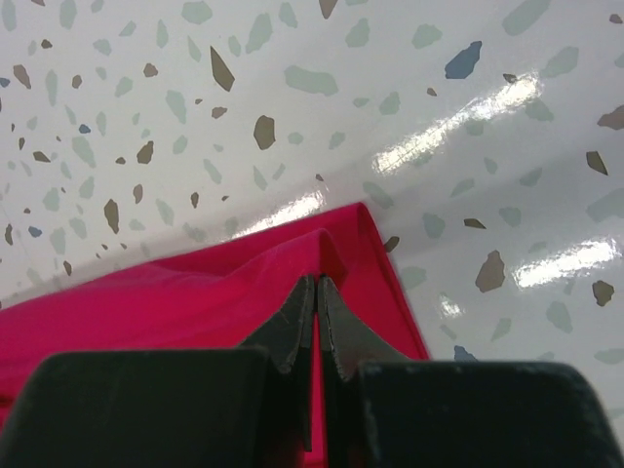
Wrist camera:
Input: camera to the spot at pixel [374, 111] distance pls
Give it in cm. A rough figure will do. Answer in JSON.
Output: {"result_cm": 20}
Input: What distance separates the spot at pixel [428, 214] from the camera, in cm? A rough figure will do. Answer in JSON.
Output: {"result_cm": 20}
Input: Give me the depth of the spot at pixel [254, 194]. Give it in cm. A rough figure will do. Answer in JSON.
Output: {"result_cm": 23}
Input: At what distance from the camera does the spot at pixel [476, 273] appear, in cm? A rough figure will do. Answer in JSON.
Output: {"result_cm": 20}
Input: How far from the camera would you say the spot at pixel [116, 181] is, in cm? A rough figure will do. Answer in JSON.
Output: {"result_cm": 27}
